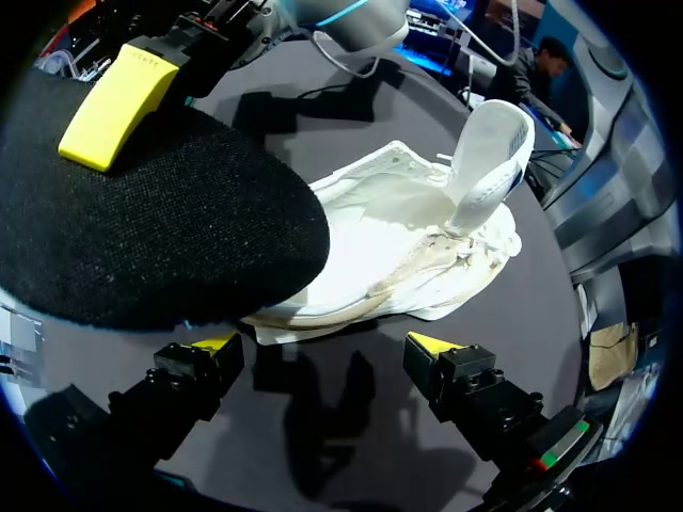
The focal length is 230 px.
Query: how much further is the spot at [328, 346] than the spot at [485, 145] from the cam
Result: roughly 3 in
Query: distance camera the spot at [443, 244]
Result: roughly 4 in
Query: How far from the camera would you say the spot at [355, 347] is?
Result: roughly 7 in
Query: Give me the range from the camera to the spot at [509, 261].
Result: roughly 9 in
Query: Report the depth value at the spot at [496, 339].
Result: roughly 7 in
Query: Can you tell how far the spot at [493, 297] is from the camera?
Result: roughly 8 in
